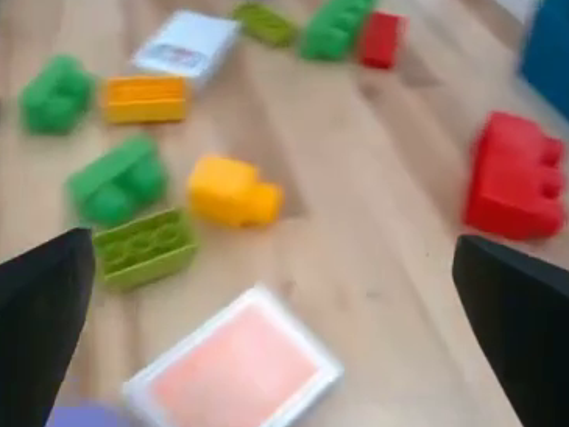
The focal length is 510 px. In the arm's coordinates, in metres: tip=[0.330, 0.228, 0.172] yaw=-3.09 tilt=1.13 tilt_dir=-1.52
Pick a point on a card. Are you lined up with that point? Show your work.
Card: pixel (233, 363)
Where the gripper would land if lowered vertically: below the image
Error right in the image ~ -0.009 m
Error up in the image ~ 0.046 m
Image right, in the arm's axes = (cos(yaw), sin(yaw)) = (cos(-3.09), sin(-3.09)) = (-0.999, -0.052)
Image up, in the arm's axes = (-sin(yaw), cos(yaw)) = (0.052, -0.999)
Move = error right * image right + error up * image up = -0.009 * (-0.999, -0.052) + 0.046 * (0.052, -0.999) = (0.011, -0.045) m
Target = tip + move = (0.330, 0.228) + (0.011, -0.045) = (0.341, 0.183) m
Length of the move = sqrt(0.011**2 + (-0.045)**2) = 0.046 m
Lined up (within 0.02 m)? 0.046 >= 0.02, so no
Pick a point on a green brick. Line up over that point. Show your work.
Green brick: pixel (142, 247)
Where the gripper would land if lowered vertically: below the image
Error right in the image ~ -0.063 m
Error up in the image ~ 0.117 m
Image right, in the arm's axes = (cos(yaw), sin(yaw)) = (cos(-3.09), sin(-3.09)) = (-0.999, -0.052)
Image up, in the arm's axes = (-sin(yaw), cos(yaw)) = (0.052, -0.999)
Move = error right * image right + error up * image up = -0.063 * (-0.999, -0.052) + 0.117 * (0.052, -0.999) = (0.069, -0.114) m
Target = tip + move = (0.330, 0.228) + (0.069, -0.114) = (0.399, 0.114) m
Length of the move = sqrt(0.069**2 + (-0.114)**2) = 0.133 m
Lined up already (within 0.02 m)? 0.133 >= 0.02, so no
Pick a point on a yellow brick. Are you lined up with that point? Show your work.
Yellow brick: pixel (233, 189)
Where the gripper would land if lowered vertically: below the image
Error right in the image ~ -0.009 m
Error up in the image ~ 0.153 m
Image right, in the arm's axes = (cos(yaw), sin(yaw)) = (cos(-3.09), sin(-3.09)) = (-0.999, -0.052)
Image up, in the arm's axes = (-sin(yaw), cos(yaw)) = (0.052, -0.999)
Move = error right * image right + error up * image up = -0.009 * (-0.999, -0.052) + 0.153 * (0.052, -0.999) = (0.017, -0.152) m
Target = tip + move = (0.330, 0.228) + (0.017, -0.152) = (0.347, 0.076) m
Length of the move = sqrt(0.017**2 + (-0.152)**2) = 0.153 m
Lined up (within 0.02 m)? 0.153 >= 0.02, so no
